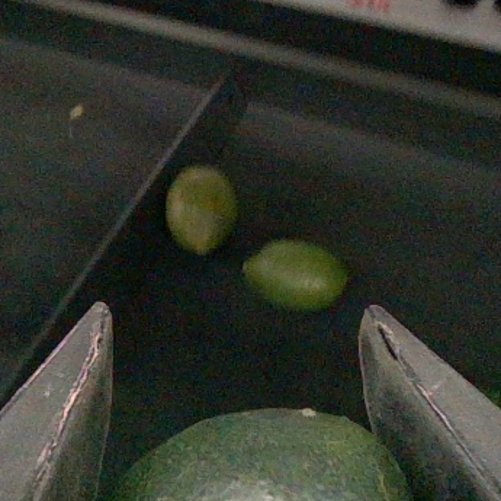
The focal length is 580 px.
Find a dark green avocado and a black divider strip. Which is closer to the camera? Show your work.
Dark green avocado: at (265, 482), depth ~ 7.0 cm
Black divider strip: at (204, 132), depth ~ 61.7 cm
Depths: 7.0 < 61.7
Closer to the camera: dark green avocado
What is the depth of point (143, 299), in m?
0.51
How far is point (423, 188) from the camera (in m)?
0.59
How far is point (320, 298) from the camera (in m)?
0.48
